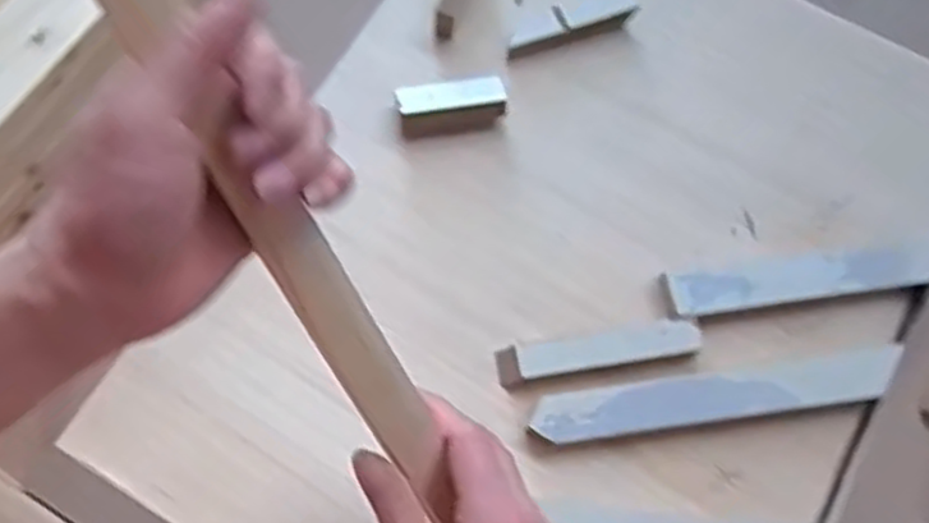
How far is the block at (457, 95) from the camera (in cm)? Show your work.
Opposite edges: (396, 103), (505, 89)
Physical size: about 7.8 cm
Size in pixels = sqrt((505 - 396)^2 + (103 - 89)^2) = 110 px
Focal length: about 900 px
Distance = focal length * physical size / size in pixels = 900 * 7.8 / 110 = 63.8 cm
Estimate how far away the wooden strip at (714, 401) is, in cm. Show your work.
Opposite edges: (528, 424), (893, 371)
Physical size: about 23.1 cm
Size in pixels = sqrt((893 - 528)^2 + (424 - 371)^2) = 369 px
Distance = focal length * physical size / size in pixels = 900 * 23.1 / 369 = 56.3 cm
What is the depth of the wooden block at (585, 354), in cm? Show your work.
Opposite edges: (497, 368), (700, 331)
Physical size: about 13.0 cm
Size in pixels = sqrt((700 - 497)^2 + (368 - 331)^2) = 206 px
Distance = focal length * physical size / size in pixels = 900 * 13.0 / 206 = 56.8 cm
